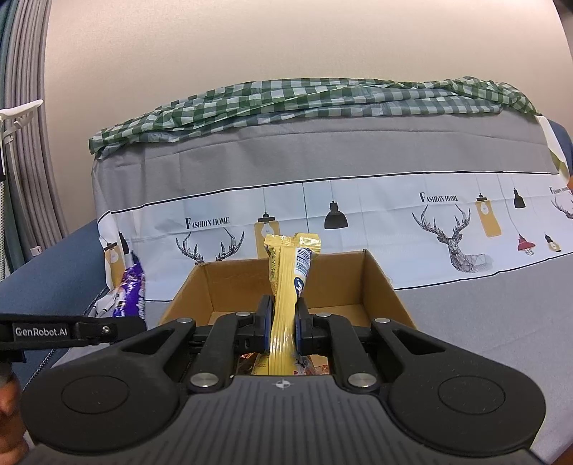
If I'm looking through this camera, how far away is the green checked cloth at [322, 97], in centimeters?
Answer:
62 centimetres
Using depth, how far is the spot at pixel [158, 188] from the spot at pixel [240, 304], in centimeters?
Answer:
42 centimetres
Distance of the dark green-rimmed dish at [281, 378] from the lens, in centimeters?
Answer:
no dark green-rimmed dish in this image
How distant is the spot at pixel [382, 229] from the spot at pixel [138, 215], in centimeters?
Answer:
64 centimetres
